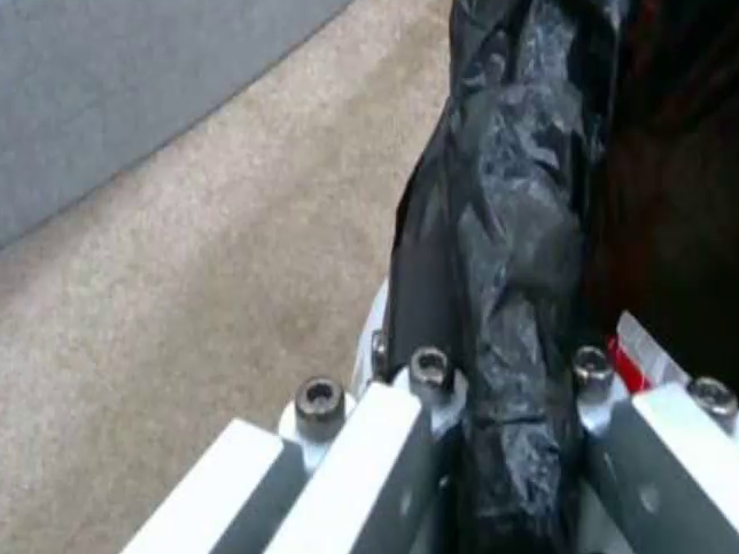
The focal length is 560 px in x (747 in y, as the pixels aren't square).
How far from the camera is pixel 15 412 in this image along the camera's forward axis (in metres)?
0.439

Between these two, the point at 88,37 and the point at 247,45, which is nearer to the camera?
the point at 88,37

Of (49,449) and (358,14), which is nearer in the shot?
(49,449)

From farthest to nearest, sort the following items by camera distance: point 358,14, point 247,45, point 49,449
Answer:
point 358,14
point 247,45
point 49,449

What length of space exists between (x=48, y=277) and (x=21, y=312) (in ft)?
0.096

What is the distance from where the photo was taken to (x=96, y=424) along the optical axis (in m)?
0.443

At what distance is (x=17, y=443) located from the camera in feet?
1.409

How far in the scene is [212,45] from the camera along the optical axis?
547 mm

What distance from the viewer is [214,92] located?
1.905 feet

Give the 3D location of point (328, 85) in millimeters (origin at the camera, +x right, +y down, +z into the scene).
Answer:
(-45, -166, 641)

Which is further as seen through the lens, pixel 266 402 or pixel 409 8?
pixel 409 8

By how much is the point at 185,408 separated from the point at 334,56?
0.357 m

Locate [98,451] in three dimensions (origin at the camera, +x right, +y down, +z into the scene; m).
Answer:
(-0.197, 0.095, 0.435)

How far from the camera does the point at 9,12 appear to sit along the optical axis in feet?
1.302

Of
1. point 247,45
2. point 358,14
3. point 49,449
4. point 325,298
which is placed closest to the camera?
point 49,449

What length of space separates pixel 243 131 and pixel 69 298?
0.669 feet

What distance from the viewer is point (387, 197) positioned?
0.582 m

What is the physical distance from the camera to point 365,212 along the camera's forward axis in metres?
0.569

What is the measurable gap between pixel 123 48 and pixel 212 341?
7.73 inches

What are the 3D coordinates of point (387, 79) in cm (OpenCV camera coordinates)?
(2.3, -17.7, 65.8)

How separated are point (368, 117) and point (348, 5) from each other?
148mm

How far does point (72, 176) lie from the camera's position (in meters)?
0.502

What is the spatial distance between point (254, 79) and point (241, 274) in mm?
192
